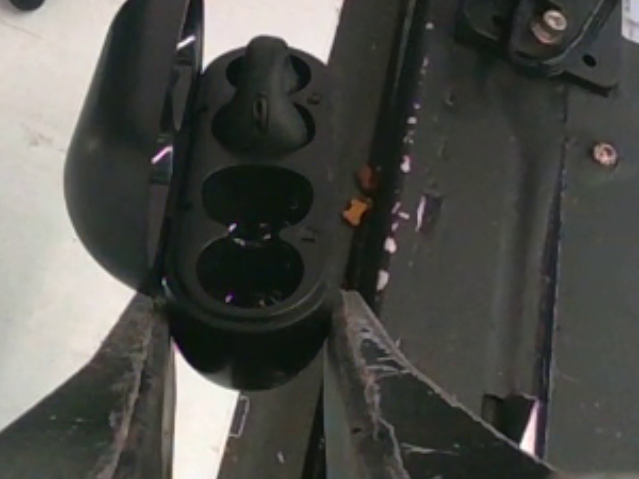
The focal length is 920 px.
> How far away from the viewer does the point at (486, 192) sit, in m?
Around 0.325m.
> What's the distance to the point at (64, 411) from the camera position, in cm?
Around 9.4cm.
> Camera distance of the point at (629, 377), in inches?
Around 12.2in.
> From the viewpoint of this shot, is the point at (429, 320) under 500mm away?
Yep.
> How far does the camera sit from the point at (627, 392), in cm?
Around 30.7cm.
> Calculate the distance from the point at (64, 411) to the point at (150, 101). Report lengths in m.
Around 0.049m.
